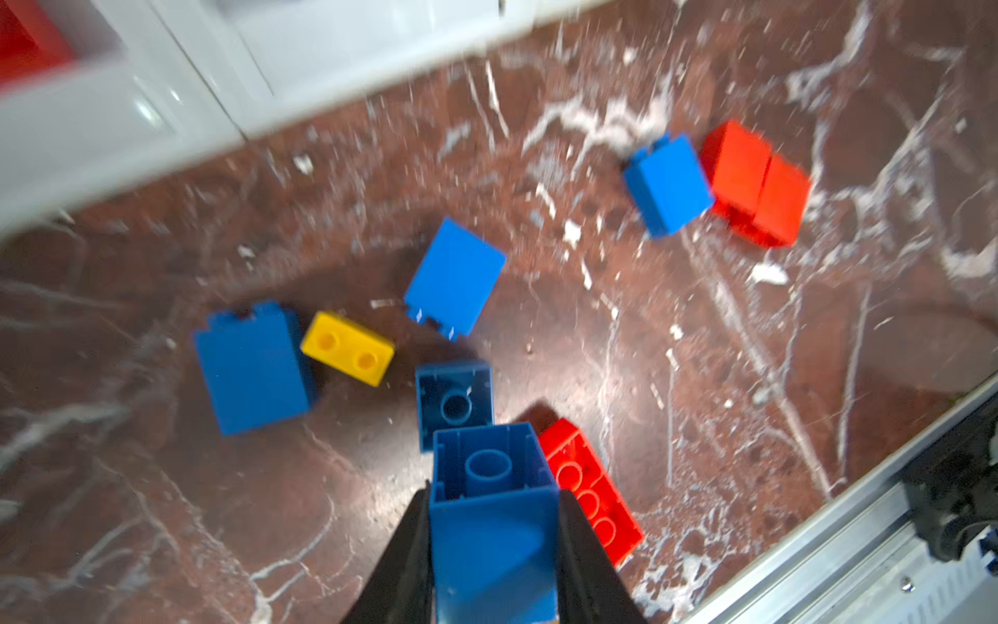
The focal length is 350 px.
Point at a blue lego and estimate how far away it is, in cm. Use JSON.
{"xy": [254, 365], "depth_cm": 13.4}
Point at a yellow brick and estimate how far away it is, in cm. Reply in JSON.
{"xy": [344, 345], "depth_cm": 13.9}
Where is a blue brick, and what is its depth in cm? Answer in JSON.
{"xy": [663, 176], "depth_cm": 17.6}
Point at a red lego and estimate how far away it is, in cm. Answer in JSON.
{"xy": [580, 475], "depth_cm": 16.1}
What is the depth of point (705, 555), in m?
0.208
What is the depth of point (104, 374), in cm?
13.5
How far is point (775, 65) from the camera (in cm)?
21.1
